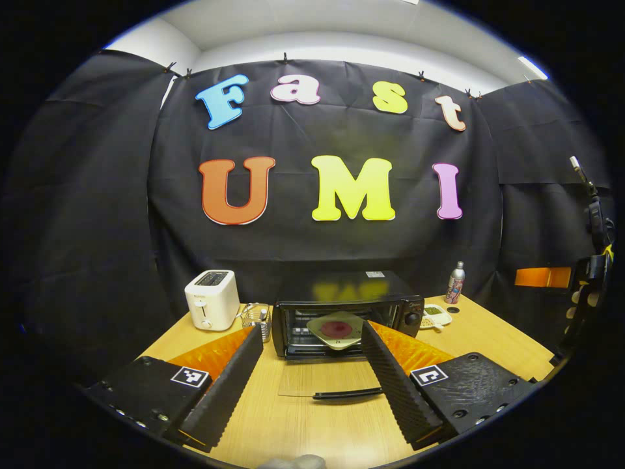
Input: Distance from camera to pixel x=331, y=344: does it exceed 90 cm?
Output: No.
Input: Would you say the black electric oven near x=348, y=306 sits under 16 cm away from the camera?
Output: No.
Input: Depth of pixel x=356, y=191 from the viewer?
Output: 77.5 cm.
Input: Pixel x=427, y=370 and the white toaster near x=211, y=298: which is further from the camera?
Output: The white toaster near x=211, y=298.
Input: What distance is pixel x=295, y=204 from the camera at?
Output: 76.0 cm.
